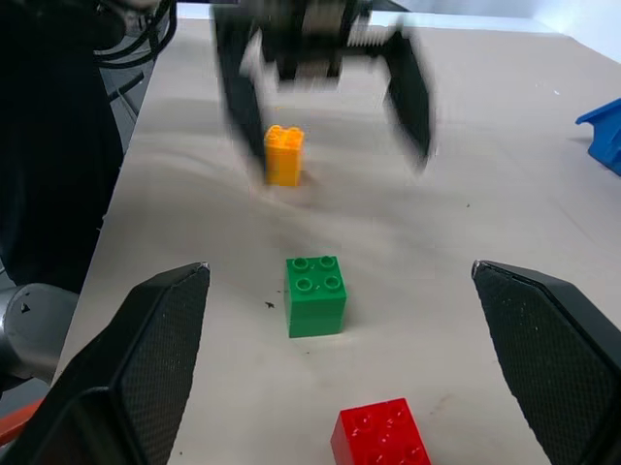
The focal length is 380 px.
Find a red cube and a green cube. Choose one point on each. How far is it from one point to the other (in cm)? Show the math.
Red cube: pixel (378, 433), depth: about 14.9 cm
Green cube: pixel (315, 294), depth: about 19.7 cm
Gap in the image plane: about 5.2 cm
Depth gap = 19.7 - 14.9 = 4.8 cm
Distance = sqrt(gap in the image plane^2 + depth gap^2) = sqrt(5.2^2 + 4.8^2) = 7.1 cm
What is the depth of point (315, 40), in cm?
19.3
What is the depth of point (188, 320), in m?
0.084
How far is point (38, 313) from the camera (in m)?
0.328
